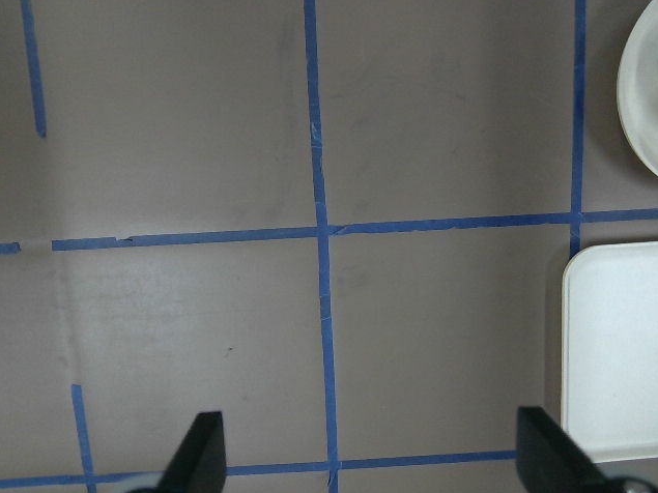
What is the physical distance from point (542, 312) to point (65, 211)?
456 millimetres

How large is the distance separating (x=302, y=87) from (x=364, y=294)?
197 mm

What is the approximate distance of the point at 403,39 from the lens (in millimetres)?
420

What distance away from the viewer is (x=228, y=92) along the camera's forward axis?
42.5 centimetres

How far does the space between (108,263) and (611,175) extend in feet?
1.55

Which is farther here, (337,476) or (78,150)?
(337,476)

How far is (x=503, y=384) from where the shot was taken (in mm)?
474

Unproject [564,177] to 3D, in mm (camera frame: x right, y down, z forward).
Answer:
(216, -63, 442)

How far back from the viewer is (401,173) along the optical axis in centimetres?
43.9

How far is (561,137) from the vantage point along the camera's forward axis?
1.430 feet

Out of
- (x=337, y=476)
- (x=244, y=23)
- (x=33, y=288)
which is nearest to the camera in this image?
(x=244, y=23)

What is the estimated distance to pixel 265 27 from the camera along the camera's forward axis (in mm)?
416

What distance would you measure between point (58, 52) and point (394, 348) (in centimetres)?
40.4

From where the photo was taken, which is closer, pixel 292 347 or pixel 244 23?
pixel 244 23

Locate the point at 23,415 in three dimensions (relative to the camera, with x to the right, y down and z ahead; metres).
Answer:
(-0.301, 0.167, 0.473)

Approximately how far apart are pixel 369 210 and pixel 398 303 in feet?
0.31

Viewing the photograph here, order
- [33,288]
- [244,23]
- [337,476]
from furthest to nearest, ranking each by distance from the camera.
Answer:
[337,476] > [33,288] > [244,23]

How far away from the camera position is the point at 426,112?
0.43 meters

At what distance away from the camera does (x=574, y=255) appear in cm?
45.2

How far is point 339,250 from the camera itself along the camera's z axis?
450 mm

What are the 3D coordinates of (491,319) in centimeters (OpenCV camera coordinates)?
(15.7, 7.0, 46.3)

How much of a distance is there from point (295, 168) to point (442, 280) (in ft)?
0.57
